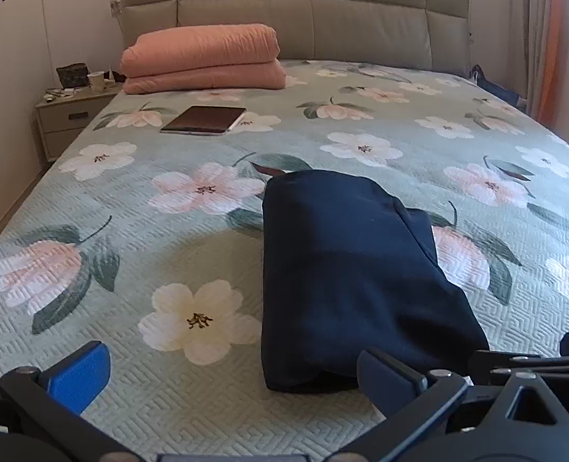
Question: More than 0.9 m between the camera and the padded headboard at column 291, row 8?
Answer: Yes.

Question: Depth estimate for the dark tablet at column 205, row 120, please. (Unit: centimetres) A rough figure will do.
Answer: The dark tablet at column 205, row 120 sits about 105 cm away.

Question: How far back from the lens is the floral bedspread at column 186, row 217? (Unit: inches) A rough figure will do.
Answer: The floral bedspread at column 186, row 217 sits about 25 in away.

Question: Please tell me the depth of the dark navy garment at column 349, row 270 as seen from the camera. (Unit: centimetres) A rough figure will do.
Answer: 41 cm, roughly.

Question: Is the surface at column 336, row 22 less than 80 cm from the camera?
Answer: No.

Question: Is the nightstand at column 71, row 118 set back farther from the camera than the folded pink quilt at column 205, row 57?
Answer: Yes.

